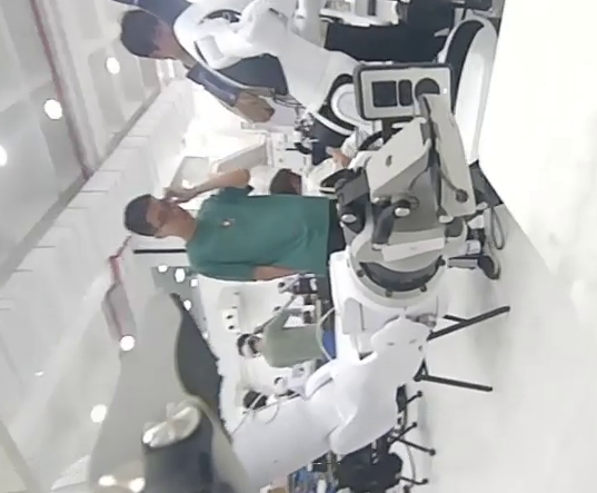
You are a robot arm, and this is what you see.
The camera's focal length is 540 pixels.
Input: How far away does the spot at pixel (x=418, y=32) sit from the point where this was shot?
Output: About 258.3 centimetres
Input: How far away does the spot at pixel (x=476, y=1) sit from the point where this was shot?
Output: About 219.1 centimetres
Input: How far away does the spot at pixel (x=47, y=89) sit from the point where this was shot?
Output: About 561.8 centimetres
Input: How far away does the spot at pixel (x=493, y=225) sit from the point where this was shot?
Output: About 244.7 centimetres
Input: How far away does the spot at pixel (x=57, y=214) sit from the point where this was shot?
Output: About 568.3 centimetres
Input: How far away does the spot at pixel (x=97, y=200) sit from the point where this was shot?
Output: About 574.6 centimetres
